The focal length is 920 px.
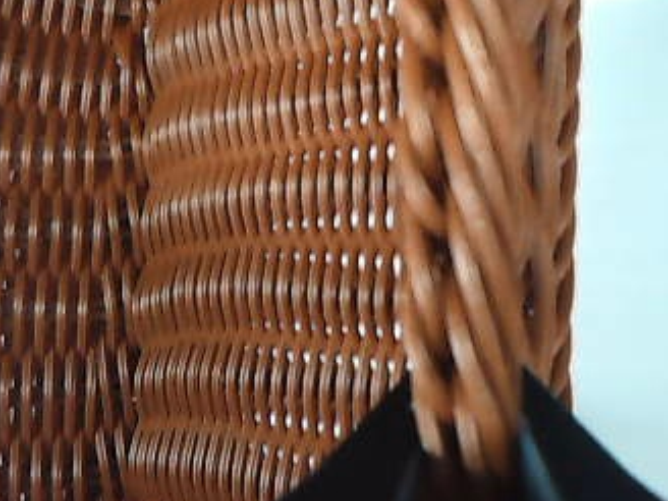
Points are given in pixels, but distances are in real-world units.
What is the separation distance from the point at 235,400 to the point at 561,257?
11.0cm

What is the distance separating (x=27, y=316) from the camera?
0.252 metres

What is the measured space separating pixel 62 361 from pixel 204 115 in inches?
2.92

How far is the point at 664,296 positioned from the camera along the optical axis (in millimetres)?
338

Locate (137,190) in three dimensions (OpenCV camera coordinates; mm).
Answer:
(-53, -17, 264)

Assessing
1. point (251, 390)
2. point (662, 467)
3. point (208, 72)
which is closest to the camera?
point (251, 390)

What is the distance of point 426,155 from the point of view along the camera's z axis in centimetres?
11.0

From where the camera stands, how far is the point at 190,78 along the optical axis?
0.249 metres

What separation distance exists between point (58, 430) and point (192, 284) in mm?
52

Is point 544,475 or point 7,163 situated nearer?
point 544,475

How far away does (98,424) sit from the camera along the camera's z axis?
257 mm

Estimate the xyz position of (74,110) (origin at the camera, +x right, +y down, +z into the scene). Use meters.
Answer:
(-0.069, -0.038, 0.260)

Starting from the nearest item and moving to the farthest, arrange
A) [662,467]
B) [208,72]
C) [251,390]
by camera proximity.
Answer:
1. [251,390]
2. [208,72]
3. [662,467]

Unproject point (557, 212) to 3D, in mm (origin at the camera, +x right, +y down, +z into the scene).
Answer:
(33, -6, 133)

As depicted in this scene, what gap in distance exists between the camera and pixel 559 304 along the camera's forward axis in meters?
0.140

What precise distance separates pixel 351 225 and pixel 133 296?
0.085m

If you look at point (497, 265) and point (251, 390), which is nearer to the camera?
point (497, 265)

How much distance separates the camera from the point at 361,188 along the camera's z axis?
0.659 feet

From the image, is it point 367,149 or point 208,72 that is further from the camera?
point 208,72

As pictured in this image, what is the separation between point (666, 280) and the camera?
1.117 ft

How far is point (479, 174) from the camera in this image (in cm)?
10.6

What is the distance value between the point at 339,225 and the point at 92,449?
0.324 feet
